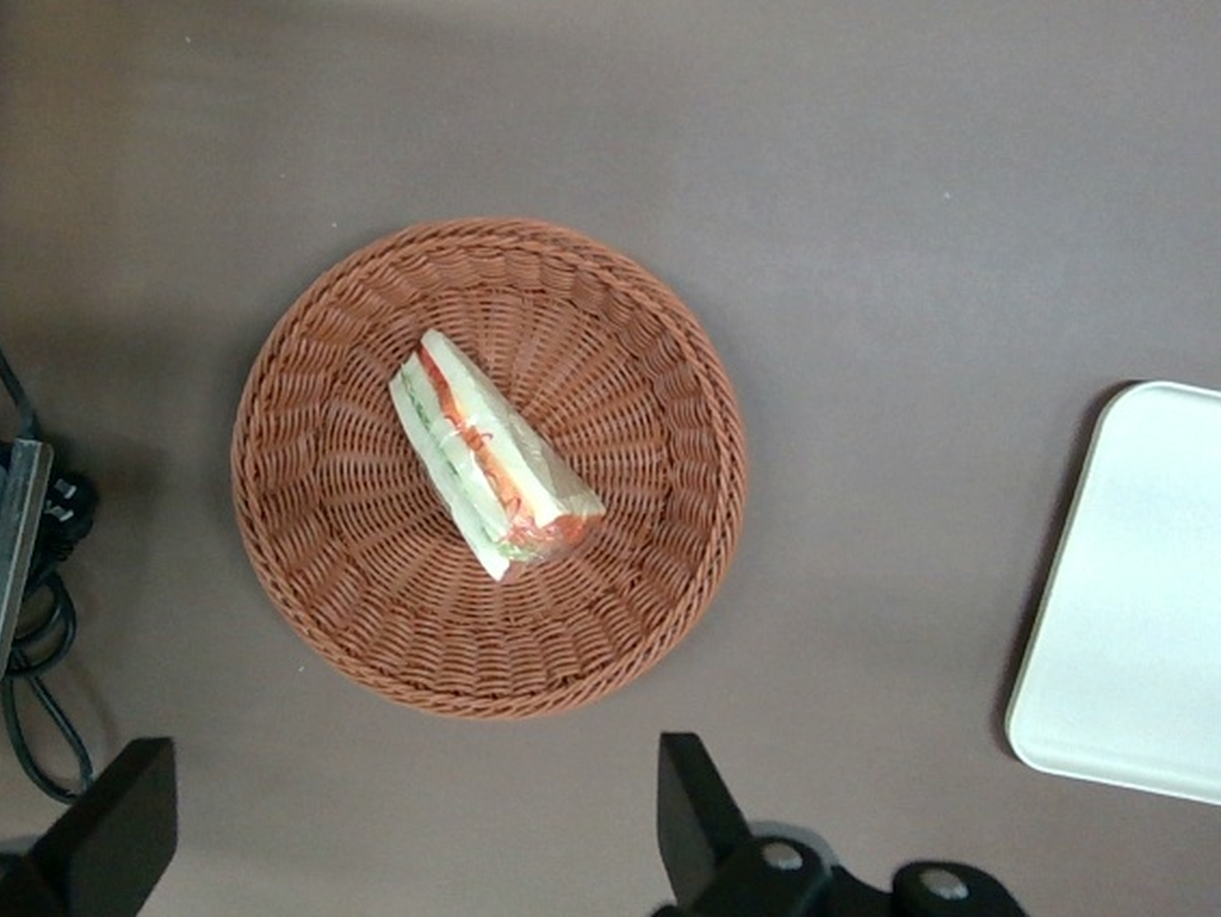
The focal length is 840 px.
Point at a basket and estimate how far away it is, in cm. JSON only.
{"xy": [488, 685], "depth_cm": 51.0}
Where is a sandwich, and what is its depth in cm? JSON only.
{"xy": [488, 452], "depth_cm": 43.2}
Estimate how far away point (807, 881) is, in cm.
9.7
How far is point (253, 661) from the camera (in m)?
0.56
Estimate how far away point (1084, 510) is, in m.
0.53
